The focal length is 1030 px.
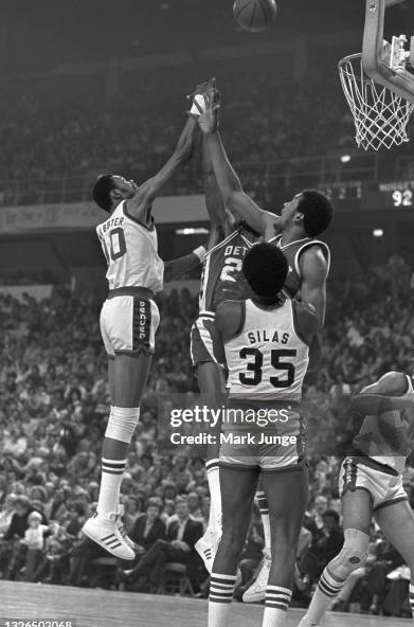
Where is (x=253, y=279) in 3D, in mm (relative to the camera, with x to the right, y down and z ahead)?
(249, -184, 5480)

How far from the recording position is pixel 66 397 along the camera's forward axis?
805 inches

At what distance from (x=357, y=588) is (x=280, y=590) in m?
6.69

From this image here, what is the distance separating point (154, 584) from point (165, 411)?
434cm

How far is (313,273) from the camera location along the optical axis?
6011mm

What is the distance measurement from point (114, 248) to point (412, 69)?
8.31 ft

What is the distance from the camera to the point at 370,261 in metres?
25.6

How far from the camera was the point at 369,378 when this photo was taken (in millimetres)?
18364

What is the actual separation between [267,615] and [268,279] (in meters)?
1.80

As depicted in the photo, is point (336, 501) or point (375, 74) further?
point (336, 501)

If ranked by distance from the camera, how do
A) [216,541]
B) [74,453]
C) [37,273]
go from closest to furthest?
[216,541]
[74,453]
[37,273]

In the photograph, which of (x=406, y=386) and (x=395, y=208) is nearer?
(x=406, y=386)

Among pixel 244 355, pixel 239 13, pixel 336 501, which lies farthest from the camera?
pixel 336 501

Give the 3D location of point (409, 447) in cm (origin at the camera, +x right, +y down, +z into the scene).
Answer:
(138, 91, 699)

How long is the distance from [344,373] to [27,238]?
1228 cm

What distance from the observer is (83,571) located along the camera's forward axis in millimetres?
13798

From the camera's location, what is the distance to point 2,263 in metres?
29.6

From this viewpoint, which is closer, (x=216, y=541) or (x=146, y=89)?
(x=216, y=541)

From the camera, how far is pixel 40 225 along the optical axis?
26.4 meters

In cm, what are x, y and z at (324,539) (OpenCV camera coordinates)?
(136, 262, 1187)

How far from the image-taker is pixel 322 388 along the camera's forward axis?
18.4 metres

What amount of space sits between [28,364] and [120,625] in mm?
15866

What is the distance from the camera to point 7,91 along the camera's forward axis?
32.5m
